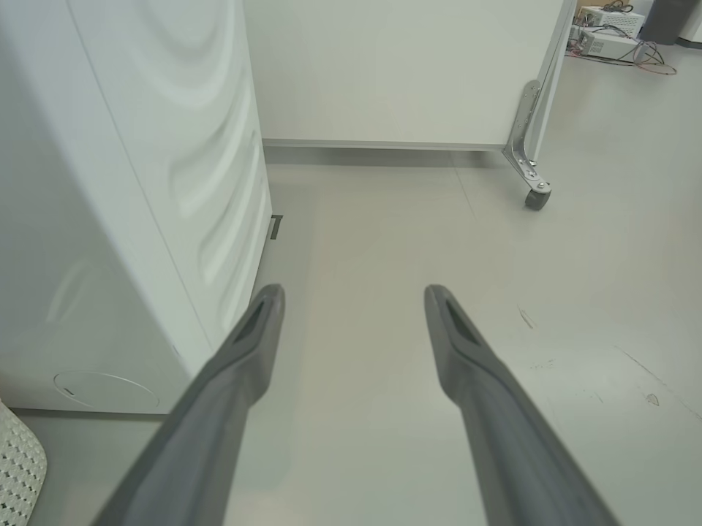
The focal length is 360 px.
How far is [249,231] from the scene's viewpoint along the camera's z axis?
22.83 inches

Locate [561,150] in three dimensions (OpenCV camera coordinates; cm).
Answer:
(61.3, -32.8, 108.8)

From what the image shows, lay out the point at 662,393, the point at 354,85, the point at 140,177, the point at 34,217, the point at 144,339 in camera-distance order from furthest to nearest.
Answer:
the point at 354,85, the point at 662,393, the point at 144,339, the point at 140,177, the point at 34,217

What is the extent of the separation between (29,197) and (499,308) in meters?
0.597

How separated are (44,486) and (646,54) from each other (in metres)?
3.315

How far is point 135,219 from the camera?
0.826 feet

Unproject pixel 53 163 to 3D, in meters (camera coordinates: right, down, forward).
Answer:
(-0.161, -0.054, 0.188)

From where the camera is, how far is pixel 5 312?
0.268 meters

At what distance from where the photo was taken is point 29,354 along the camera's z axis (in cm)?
31.1

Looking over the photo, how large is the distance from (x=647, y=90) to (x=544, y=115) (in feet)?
4.093

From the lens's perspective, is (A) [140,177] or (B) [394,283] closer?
(A) [140,177]

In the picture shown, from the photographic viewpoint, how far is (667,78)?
186.2cm

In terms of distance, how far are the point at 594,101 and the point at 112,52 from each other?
174.8 cm

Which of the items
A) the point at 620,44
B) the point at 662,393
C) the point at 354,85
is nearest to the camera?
the point at 662,393

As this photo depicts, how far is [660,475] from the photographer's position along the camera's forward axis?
0.402 m

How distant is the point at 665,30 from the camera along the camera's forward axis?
280.6 cm

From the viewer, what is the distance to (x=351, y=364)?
20.04 inches

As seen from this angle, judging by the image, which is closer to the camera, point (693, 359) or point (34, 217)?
point (34, 217)

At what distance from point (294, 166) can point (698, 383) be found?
35.92 inches

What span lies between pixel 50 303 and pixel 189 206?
141 mm

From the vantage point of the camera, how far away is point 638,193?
906 millimetres

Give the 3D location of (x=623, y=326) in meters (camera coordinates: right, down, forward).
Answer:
(0.434, 0.102, 0.573)

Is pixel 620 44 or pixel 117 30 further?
pixel 620 44
